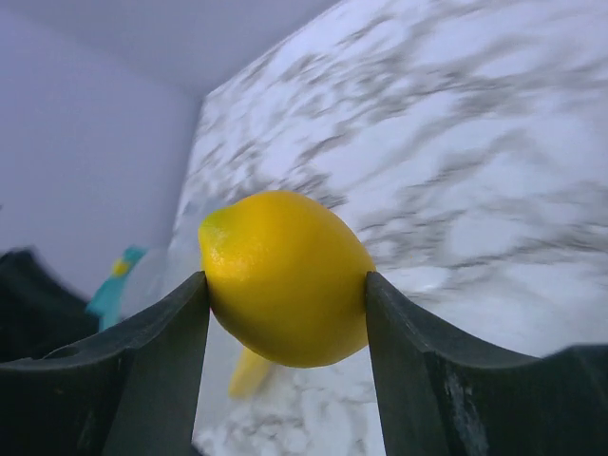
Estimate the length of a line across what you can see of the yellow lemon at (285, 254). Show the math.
True span ≈ 7.1 cm
Endpoints: (273, 191), (309, 367)
Span in pixels = √((309 - 273)² + (367 - 191)²) = 180 px
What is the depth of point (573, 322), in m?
0.256
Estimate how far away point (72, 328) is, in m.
0.332
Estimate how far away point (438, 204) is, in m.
0.358
